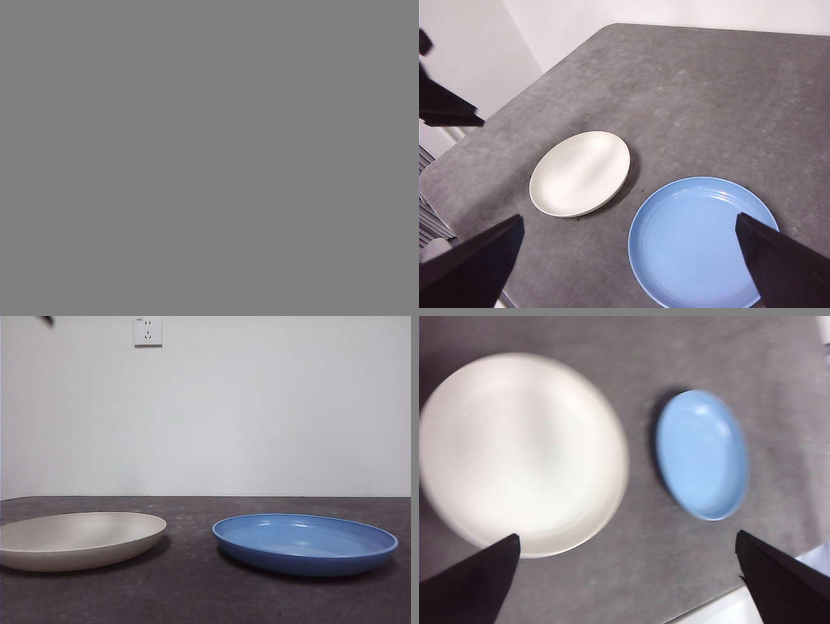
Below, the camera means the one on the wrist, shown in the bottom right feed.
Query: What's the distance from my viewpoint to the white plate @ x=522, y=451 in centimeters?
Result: Roughly 30.4 cm from the viewpoint.
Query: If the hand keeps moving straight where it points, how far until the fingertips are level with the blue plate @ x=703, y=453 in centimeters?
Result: Close to 34.0 cm.
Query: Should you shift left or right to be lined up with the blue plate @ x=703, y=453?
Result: Right!
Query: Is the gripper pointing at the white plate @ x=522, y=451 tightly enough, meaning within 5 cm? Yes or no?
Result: no
